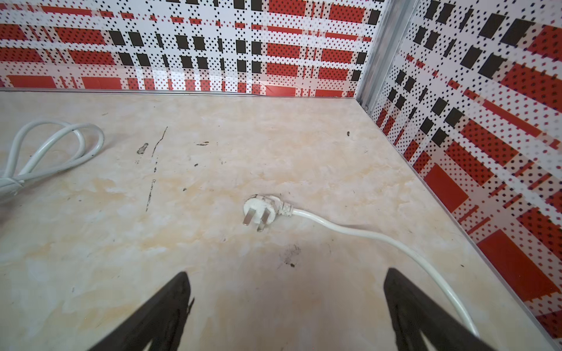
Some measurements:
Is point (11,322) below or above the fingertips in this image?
below

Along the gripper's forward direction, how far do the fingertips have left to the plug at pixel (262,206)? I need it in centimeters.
9.4cm

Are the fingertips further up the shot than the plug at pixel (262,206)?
no

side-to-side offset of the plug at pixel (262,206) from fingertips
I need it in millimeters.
left by 19mm

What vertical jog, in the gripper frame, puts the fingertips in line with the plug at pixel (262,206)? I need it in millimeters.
down by 27mm

